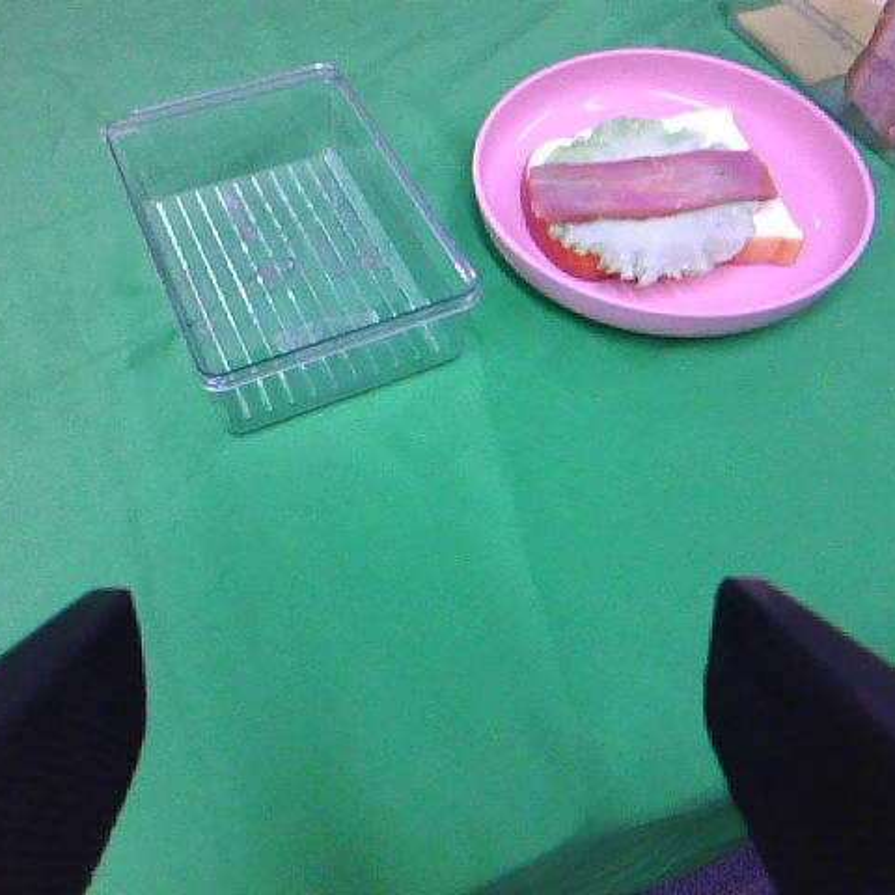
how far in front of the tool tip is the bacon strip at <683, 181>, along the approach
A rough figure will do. 39 cm
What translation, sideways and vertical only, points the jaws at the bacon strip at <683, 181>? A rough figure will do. right by 14 cm / up by 1 cm
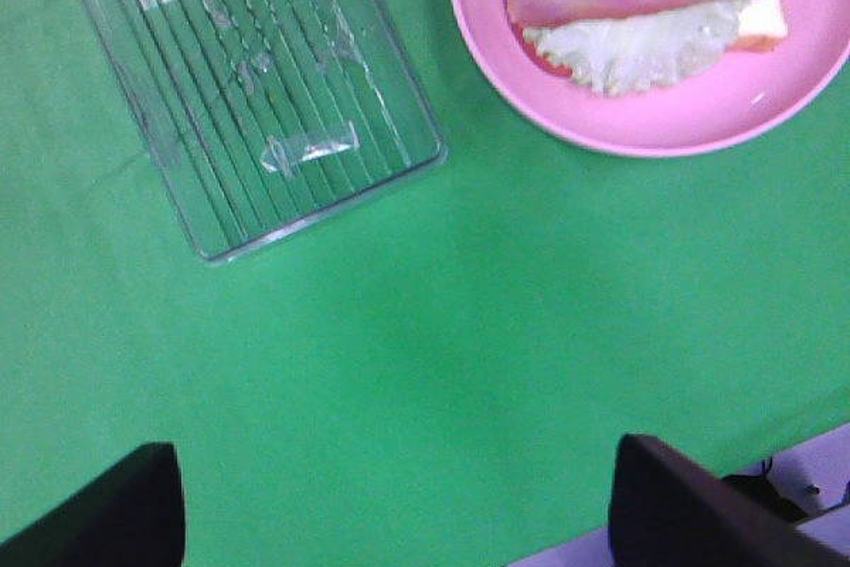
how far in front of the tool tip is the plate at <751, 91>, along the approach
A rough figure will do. 28 cm
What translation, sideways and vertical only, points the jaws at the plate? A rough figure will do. right by 19 cm / up by 5 cm
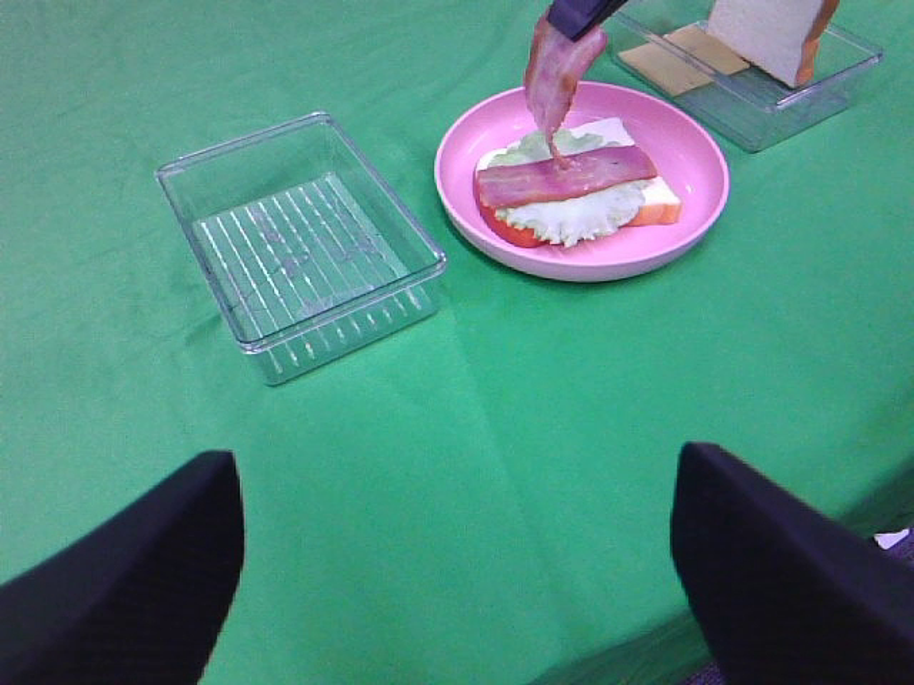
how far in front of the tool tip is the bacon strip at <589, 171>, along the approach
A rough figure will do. 40 cm
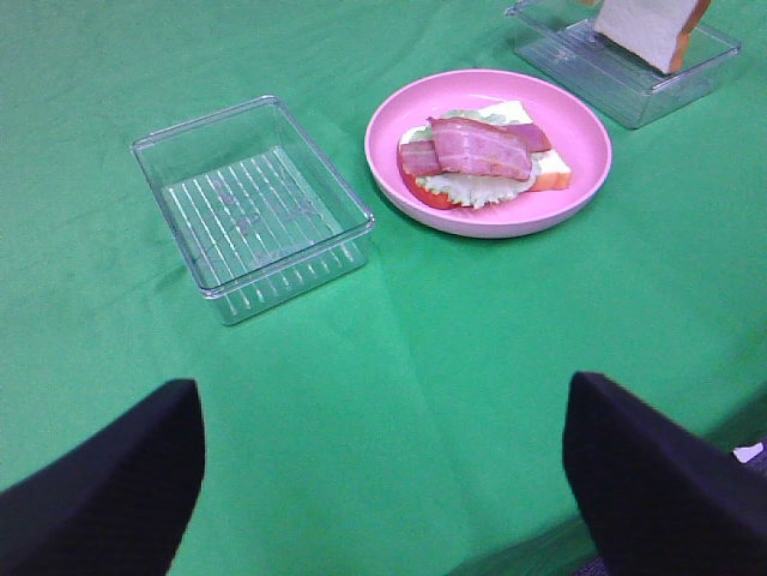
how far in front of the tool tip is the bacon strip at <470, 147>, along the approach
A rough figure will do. 37 cm
